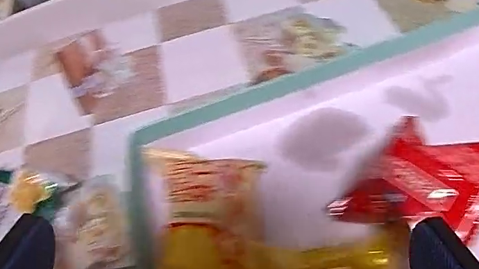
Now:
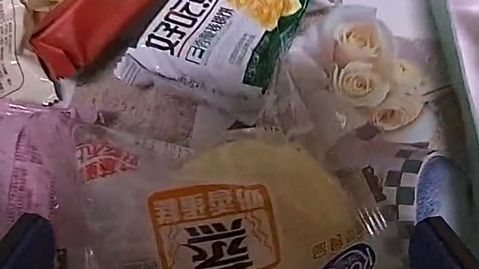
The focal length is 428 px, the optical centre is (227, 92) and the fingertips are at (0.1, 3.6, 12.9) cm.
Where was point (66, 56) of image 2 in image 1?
out of view
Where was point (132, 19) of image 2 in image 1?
out of view
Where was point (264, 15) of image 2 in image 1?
[24, 205]
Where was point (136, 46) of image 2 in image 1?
out of view
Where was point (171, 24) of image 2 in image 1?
out of view
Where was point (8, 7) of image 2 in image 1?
out of view
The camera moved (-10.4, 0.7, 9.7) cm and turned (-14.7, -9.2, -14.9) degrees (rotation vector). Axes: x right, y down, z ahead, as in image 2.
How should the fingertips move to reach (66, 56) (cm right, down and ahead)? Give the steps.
In image 1: out of view, so can't triangulate
Depth ≈ 15.9 cm
Right of the camera ≈ -6.3 cm
Down from the camera ≈ -1.4 cm
Offset = (right, down, depth) - fingertips = (-6.3, -1.4, 15.9) - (0.1, 3.6, 12.9) = (-6.4, -5.0, 3.0) cm
Would closing now pinch that exact spot? no
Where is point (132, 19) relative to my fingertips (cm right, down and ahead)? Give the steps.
In image 1: out of view, so can't triangulate
Depth ≈ 17.4 cm
Right of the camera = (x - centre x) · depth / focal length = (132 - 227) · 17.4 / 428 = -3.9 cm
Down from the camera = (y - centre y) · depth / focal length = (19 - 92) · 17.4 / 428 = -3.0 cm
Offset = (right, down, depth) - fingertips = (-3.9, -3.0, 17.4) - (0.1, 3.6, 12.9) = (-4.0, -6.6, 4.5) cm
Would closing now pinch that exact spot? no
